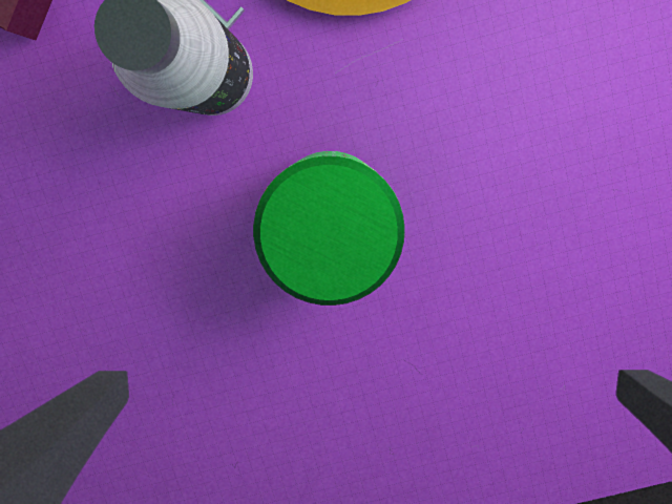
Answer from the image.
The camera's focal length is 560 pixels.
The 3D distance between the bottle at <174, 55> and the can at <329, 229> comes to 102 mm.
From the lens, the bottle at <174, 55> is about 231 mm away.
Of the can at <329, 229> and the point at <659, 160>, the lower depth value goes to the can at <329, 229>.
When the point at <499, 103> and the point at <344, 222> are compared by camera distance, the farther is the point at <499, 103>.
Along the camera's viewing axis, the point at <552, 89> is 362 mm out.
The direct distance between the point at <401, 17> and the point at <499, 103> works out to 83 mm.
Along the camera's viewing axis, the point at <401, 17> is 353 mm out.
From the lens, the point at <425, 323> is about 393 mm away.
